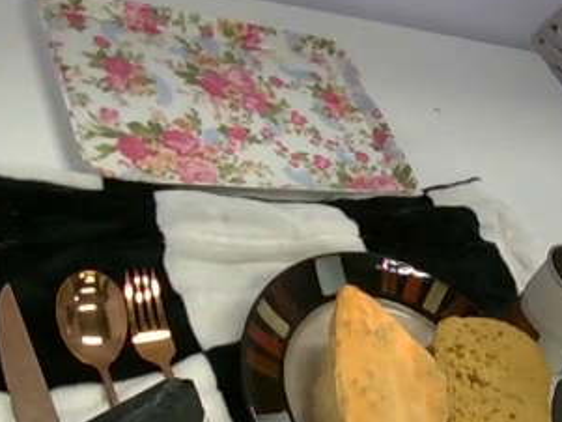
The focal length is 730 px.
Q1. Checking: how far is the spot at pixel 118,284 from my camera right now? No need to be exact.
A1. 459 millimeters

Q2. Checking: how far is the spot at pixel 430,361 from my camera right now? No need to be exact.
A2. 437 millimeters

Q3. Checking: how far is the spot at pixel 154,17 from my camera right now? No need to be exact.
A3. 688 millimeters

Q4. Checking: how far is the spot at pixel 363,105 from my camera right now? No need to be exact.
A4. 732 millimeters

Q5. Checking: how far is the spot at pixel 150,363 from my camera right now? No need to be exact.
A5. 435 millimeters

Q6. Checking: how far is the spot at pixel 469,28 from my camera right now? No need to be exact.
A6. 952 millimeters

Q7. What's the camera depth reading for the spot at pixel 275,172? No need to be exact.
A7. 614 millimeters

